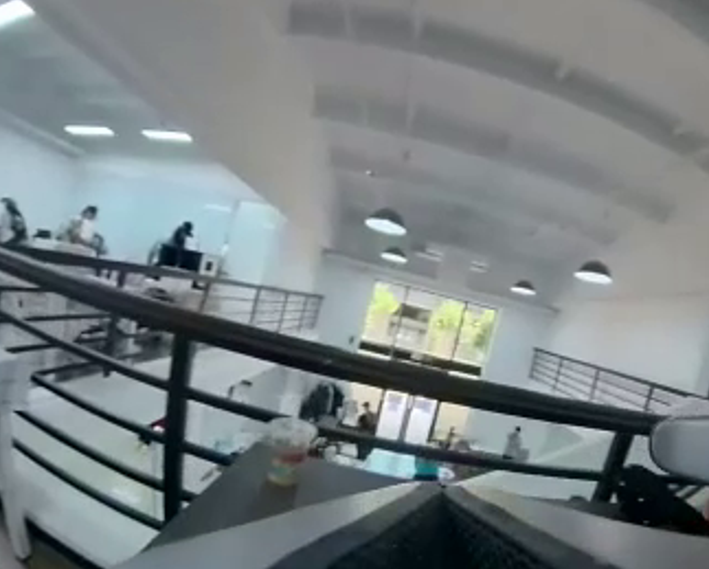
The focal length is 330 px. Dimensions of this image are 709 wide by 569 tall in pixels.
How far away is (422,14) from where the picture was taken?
2706 millimetres

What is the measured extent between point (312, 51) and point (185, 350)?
3954 millimetres

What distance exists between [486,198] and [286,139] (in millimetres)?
3403

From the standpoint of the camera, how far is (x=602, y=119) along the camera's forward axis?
2.945m

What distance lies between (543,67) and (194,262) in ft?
15.094

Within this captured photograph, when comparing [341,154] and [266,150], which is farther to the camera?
[341,154]

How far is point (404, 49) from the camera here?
3.020 m

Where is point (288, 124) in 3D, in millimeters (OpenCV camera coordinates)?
(-906, -2073, 4272)

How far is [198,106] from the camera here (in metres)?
2.738

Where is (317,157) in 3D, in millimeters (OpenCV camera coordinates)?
(-651, -2075, 5453)

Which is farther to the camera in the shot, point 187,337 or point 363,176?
point 363,176

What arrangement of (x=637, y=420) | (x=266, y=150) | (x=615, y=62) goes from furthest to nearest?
(x=266, y=150), (x=615, y=62), (x=637, y=420)

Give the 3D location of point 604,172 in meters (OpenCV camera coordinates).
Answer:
(3.317, -1.660, 3.660)

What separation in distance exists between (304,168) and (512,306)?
496.3 centimetres

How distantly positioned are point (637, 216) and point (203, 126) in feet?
19.105

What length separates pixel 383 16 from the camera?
2896 mm

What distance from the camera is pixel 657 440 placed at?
0.299ft

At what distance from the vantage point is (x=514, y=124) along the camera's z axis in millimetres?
3683

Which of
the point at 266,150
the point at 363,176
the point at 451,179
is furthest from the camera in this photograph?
the point at 363,176

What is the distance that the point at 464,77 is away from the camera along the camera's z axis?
131.24 inches

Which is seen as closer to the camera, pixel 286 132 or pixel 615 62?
pixel 615 62

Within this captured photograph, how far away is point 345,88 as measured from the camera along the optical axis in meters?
4.191

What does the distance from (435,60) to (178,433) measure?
386.3 centimetres
